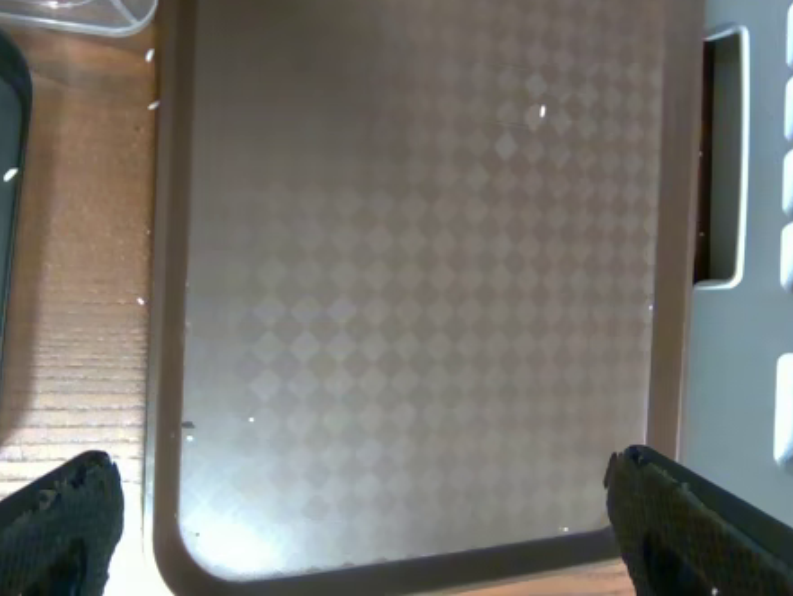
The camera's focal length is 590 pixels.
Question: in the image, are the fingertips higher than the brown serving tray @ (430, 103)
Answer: No.

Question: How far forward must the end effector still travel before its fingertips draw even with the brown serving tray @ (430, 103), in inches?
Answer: Roughly 9.2 in.

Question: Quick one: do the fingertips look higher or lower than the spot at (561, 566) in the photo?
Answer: Higher.

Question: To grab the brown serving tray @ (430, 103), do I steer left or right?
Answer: Right!

